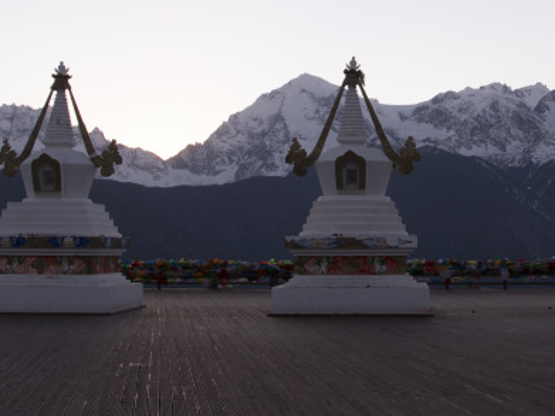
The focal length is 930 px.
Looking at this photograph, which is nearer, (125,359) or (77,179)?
(125,359)

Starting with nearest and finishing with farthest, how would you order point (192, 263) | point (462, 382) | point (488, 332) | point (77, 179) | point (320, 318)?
point (462, 382) < point (488, 332) < point (320, 318) < point (77, 179) < point (192, 263)

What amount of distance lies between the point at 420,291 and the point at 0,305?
9.23m

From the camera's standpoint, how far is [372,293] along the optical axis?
20.2 meters

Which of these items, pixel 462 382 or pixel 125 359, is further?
pixel 125 359

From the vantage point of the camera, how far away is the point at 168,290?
102 ft

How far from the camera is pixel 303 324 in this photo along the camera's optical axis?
59.0 ft

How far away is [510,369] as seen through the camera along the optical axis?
11.1 metres

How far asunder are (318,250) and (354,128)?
3418 mm

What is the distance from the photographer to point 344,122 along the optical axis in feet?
73.4

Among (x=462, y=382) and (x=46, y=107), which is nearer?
(x=462, y=382)

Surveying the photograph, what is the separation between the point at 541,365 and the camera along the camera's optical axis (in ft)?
37.6

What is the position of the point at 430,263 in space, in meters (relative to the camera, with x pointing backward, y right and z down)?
(-30.70, 5.06, 1.81)

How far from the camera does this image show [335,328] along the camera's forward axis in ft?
55.7

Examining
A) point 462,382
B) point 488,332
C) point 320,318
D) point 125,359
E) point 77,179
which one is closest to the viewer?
point 462,382

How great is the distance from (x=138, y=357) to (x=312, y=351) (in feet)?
7.82

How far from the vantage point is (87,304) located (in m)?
21.4

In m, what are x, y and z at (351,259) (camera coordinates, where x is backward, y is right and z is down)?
(-20.51, 1.63, 1.10)

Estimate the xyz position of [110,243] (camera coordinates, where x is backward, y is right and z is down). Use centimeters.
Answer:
(-2232, -385, 79)

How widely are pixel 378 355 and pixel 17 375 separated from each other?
4.57 meters

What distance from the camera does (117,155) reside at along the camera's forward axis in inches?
974

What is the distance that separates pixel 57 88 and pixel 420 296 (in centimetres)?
1091

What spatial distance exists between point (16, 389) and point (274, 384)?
264 centimetres
